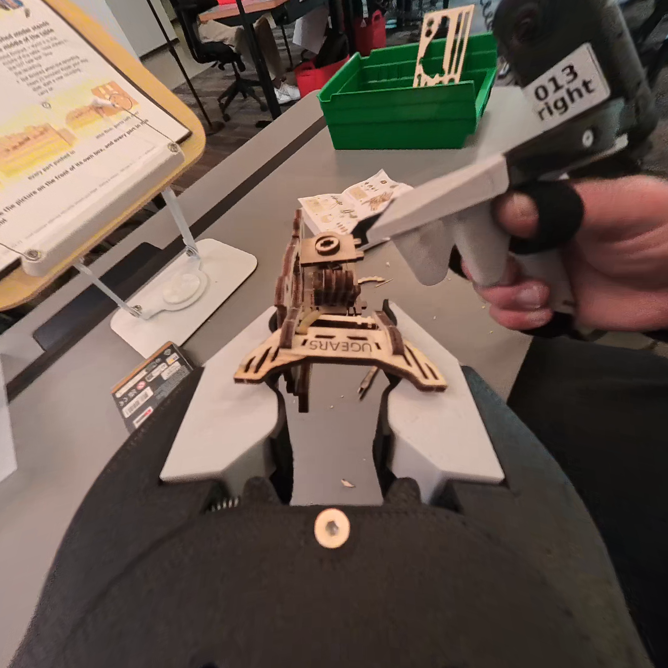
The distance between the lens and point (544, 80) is 16.7 cm.
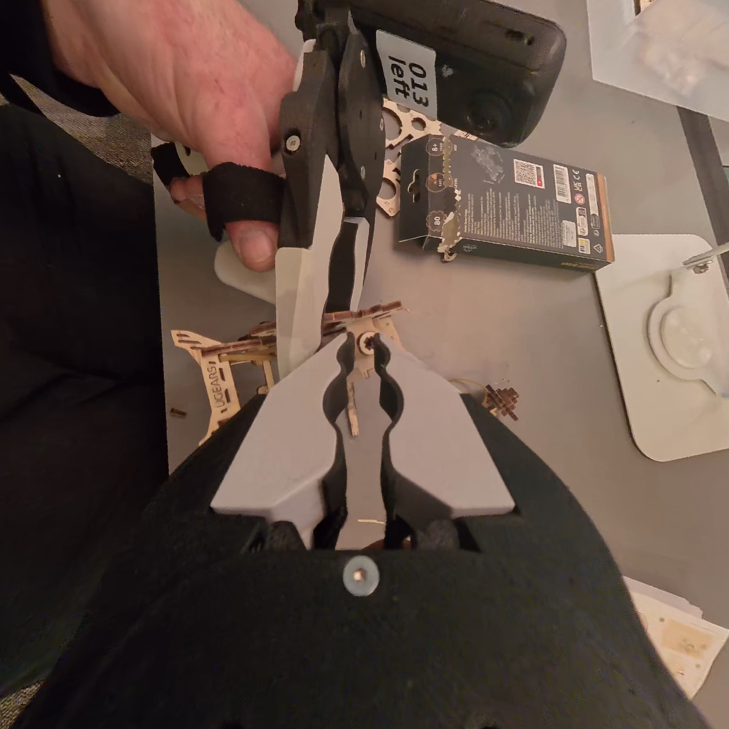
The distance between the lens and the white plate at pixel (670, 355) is 29.7 cm.
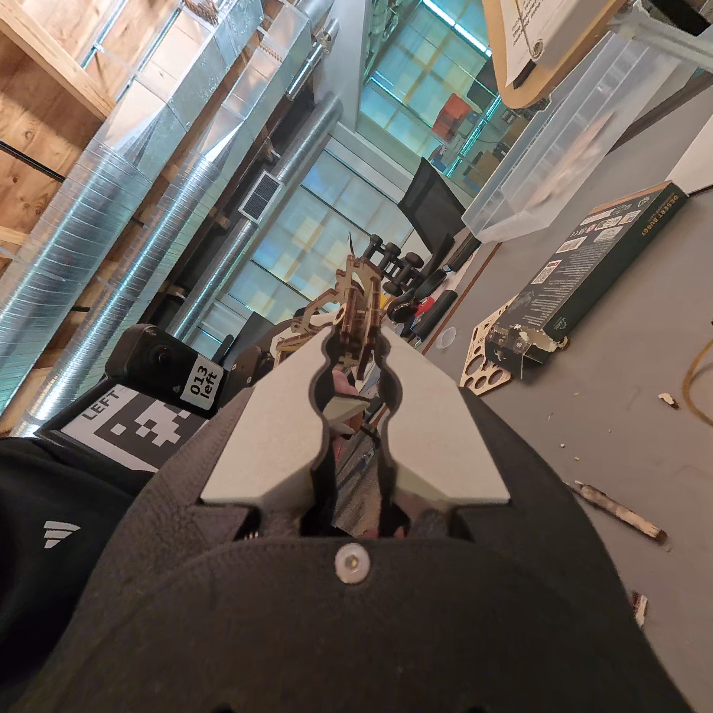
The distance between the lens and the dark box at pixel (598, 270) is 26.9 cm.
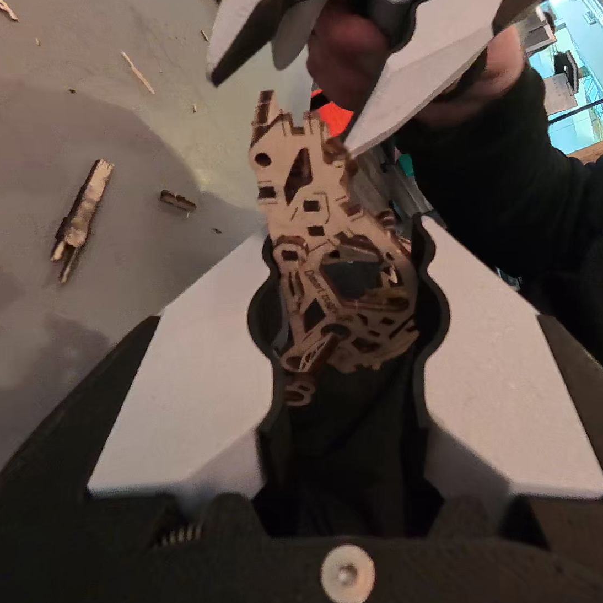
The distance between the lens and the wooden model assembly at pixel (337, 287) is 12.0 cm.
